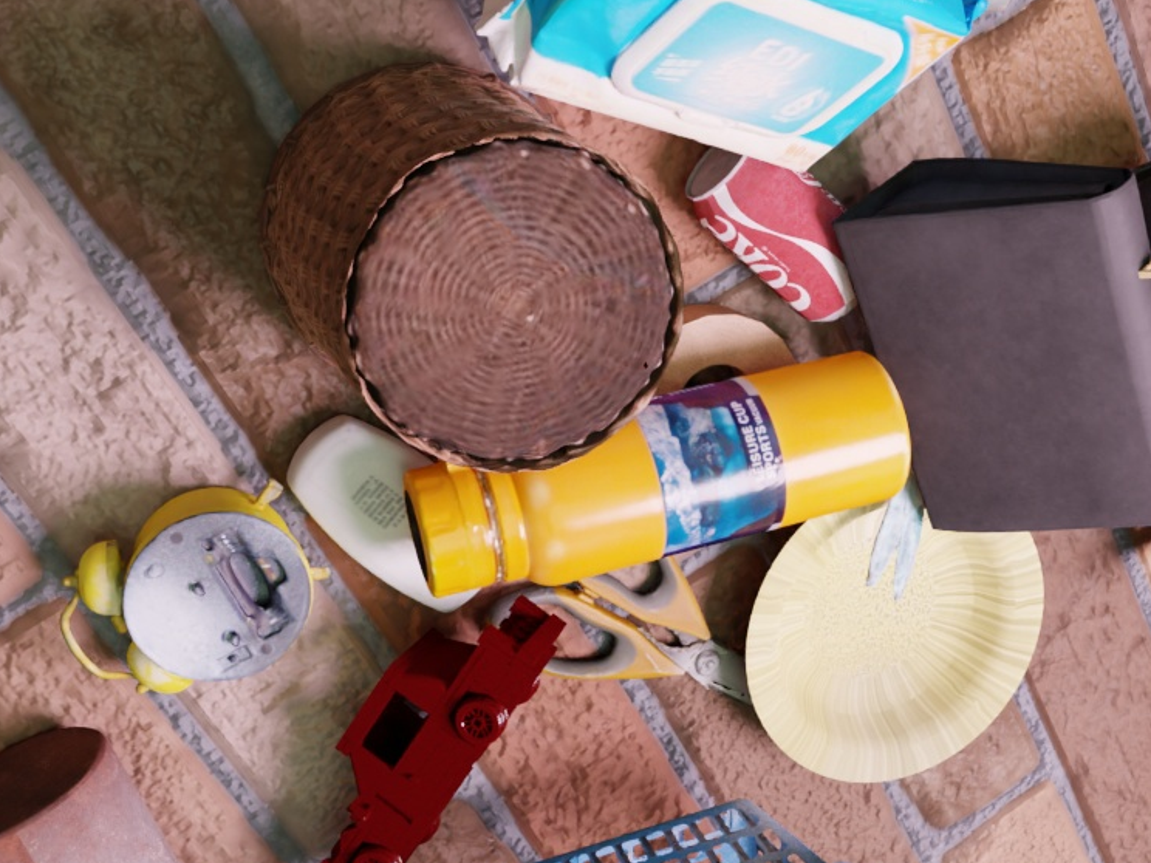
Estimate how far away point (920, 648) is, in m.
0.783
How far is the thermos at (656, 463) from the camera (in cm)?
67.4
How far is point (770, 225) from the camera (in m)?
0.672
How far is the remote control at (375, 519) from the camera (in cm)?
69.1
